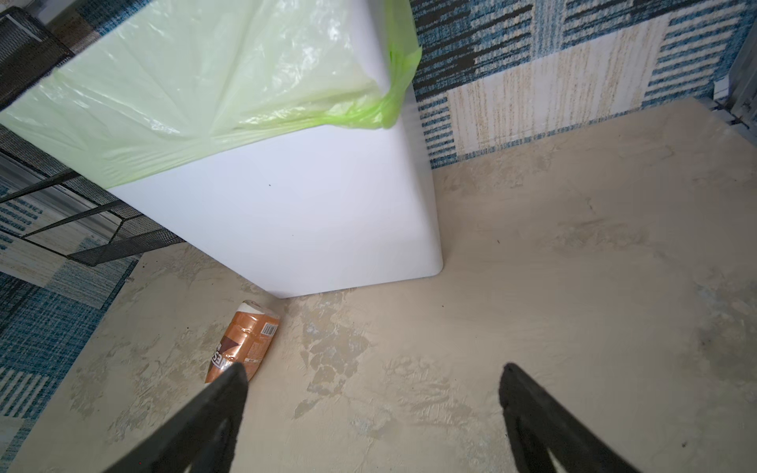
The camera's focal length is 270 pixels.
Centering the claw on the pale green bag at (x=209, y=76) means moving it 9.6 centimetres left and 9.4 centimetres up.
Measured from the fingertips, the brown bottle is 29.4 centimetres away.
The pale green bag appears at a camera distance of 15.8 centimetres.
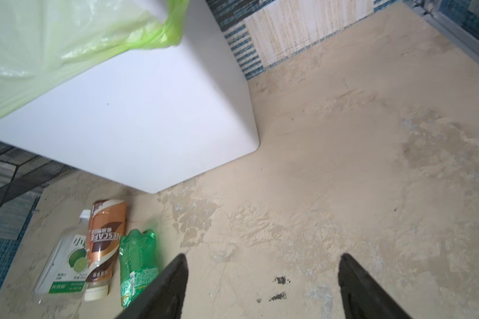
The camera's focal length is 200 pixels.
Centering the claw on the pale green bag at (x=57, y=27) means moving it 16.6 centimetres left and 10.3 centimetres up.
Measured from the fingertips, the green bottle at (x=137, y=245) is 32.4 centimetres away.
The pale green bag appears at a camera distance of 16.3 centimetres.
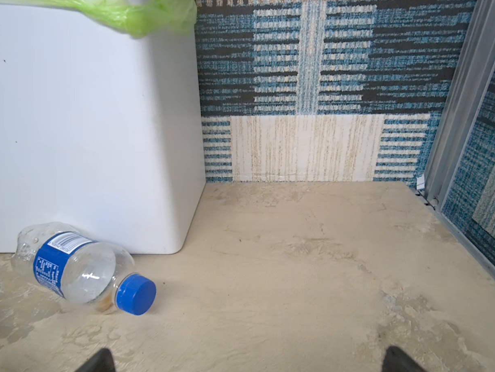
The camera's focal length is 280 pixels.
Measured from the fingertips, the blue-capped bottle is 21.7 centimetres away.
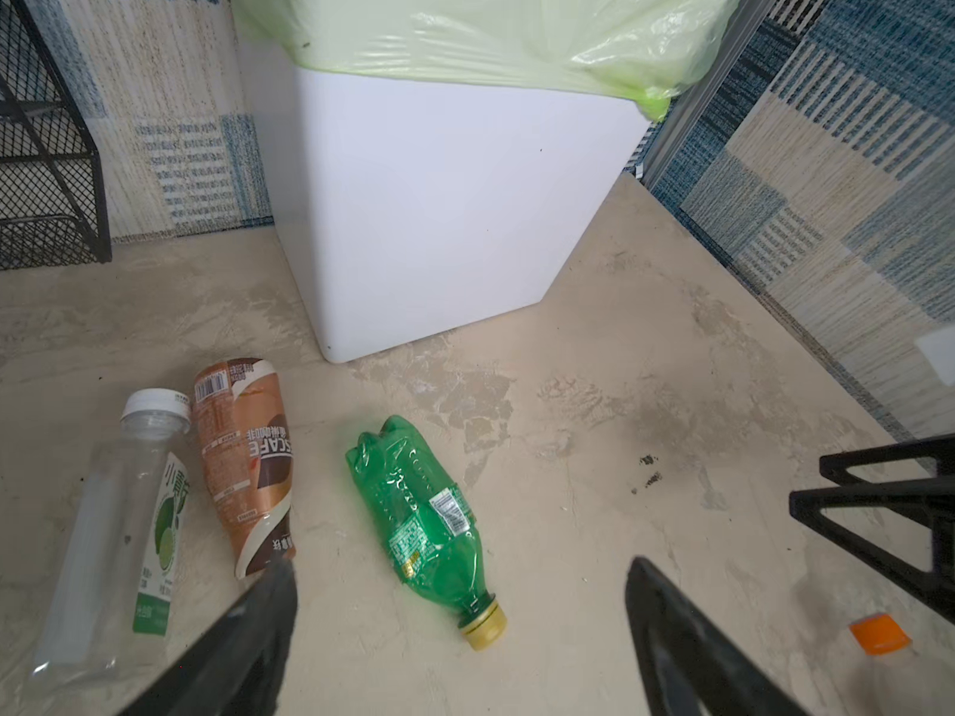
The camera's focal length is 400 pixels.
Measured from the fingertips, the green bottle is 20.2 centimetres away.
